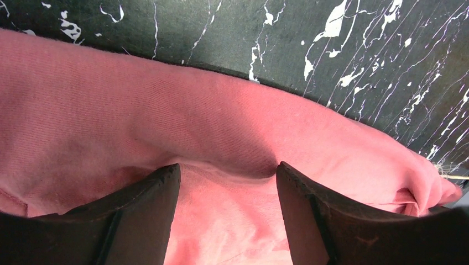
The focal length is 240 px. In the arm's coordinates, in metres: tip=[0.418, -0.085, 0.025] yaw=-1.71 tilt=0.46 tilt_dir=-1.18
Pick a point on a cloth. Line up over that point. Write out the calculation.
Cloth: at (109, 115)
Where the gripper would land: (226, 163)
Error right in the picture ≈ -0.054 m
Error up in the picture ≈ 0.049 m
Picture right, in the arm's axes = (cos(yaw), sin(yaw)) = (cos(-1.71), sin(-1.71)) = (-0.139, -0.990)
Picture up, in the arm's axes = (-sin(yaw), cos(yaw)) = (0.990, -0.139)
Move = error right × picture right + error up × picture up = -0.054 × (-0.139, -0.990) + 0.049 × (0.990, -0.139) = (0.056, 0.047) m
Goal = tip + move = (0.418, -0.085) + (0.056, 0.047) = (0.474, -0.038) m
Length of the move = √(0.056² + 0.047²) = 0.073 m
Lined up before moving (within 0.02 m)? 0.073 ≥ 0.02, so no
